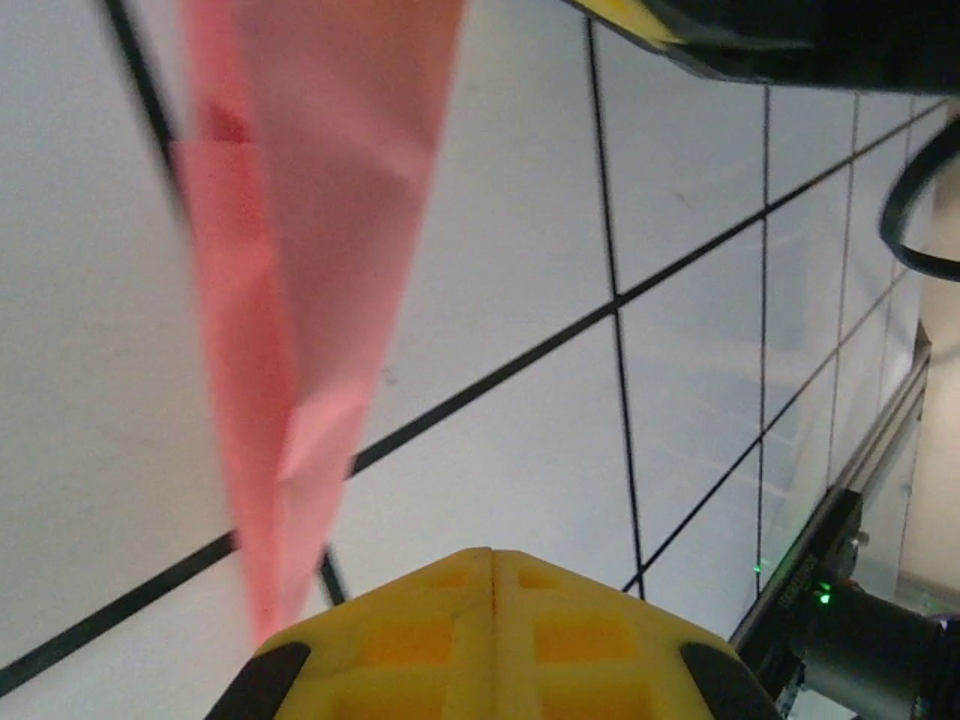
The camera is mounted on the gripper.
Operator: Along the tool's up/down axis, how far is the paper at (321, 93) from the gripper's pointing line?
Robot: The vertical component of the paper at (321, 93)'s offset from the gripper axis, in the wrist image, is 6.9 centimetres up.
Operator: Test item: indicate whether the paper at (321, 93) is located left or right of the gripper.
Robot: The side of the gripper that the paper at (321, 93) is on is the left.
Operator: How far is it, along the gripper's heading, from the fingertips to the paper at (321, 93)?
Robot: Along the gripper's pointing direction, the paper at (321, 93) lies ahead of the fingertips by 3.5 centimetres.
